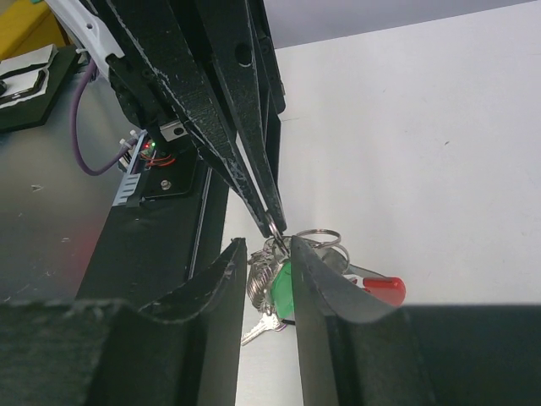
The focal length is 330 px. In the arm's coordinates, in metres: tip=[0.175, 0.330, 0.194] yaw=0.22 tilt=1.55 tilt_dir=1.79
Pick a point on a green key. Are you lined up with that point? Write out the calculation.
Green key: at (281, 291)
Spot straight below the gripper: (276, 266)
Offset right in the image ≈ 0.000 m
Offset up in the image ≈ -0.008 m
Image right, in the arm's axes = (cos(yaw), sin(yaw)) = (cos(0.22), sin(0.22)) = (0.976, 0.218)
Image up, in the arm's axes = (-sin(yaw), cos(yaw)) = (-0.218, 0.976)
Move = offset right × image right + offset up × image up = 0.000 × (0.976, 0.218) + (-0.008) × (-0.218, 0.976) = (0.002, -0.008) m
New position = tip + move = (0.175, 0.330) + (0.002, -0.008) = (0.177, 0.322) m
Length of the move = √(0.002² + (-0.008)²) = 0.008 m
Lined up (within 0.02 m)? 0.008 < 0.02, so yes
